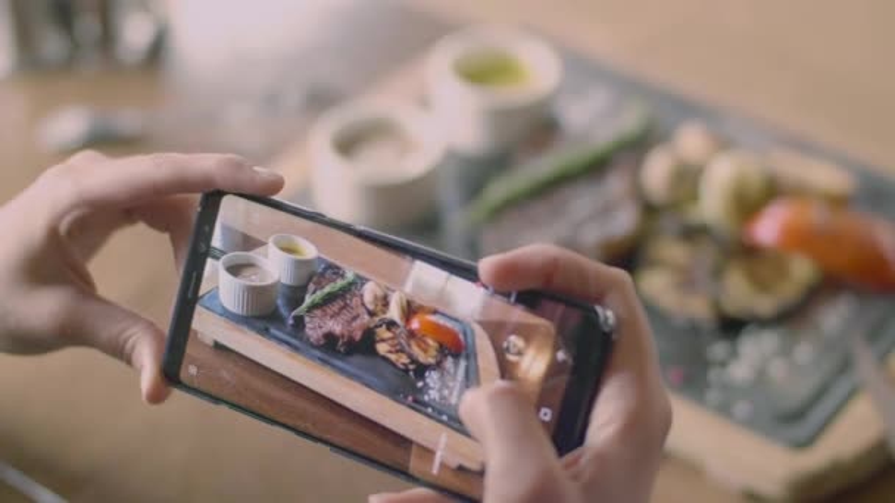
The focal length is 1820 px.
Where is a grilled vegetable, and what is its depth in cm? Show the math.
Location: (552, 171)
Edge pixels: (470, 211), (648, 125)
Size in the image = √((648 - 470)² + (211 - 125)²) = 198 px
True size ≈ 11.1 cm
Distance = focal length · true size / size in the image = 1820 · 11.1 / 198 = 102.0 cm
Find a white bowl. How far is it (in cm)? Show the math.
Location: (487, 103)
Edge pixels: (436, 121), (555, 52)
Size in the image = √((555 - 436)² + (121 - 52)²) = 138 px
True size ≈ 8.1 cm
Distance = focal length · true size / size in the image = 1820 · 8.1 / 138 = 106.8 cm
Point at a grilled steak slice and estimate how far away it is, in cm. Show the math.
Location: (576, 215)
Edge pixels: (482, 238), (639, 200)
Size in the image = √((639 - 482)² + (238 - 200)²) = 162 px
True size ≈ 8.9 cm
Distance = focal length · true size / size in the image = 1820 · 8.9 / 162 = 100.0 cm
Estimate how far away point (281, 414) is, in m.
0.631
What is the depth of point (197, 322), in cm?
63.6
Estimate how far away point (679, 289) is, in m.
0.974
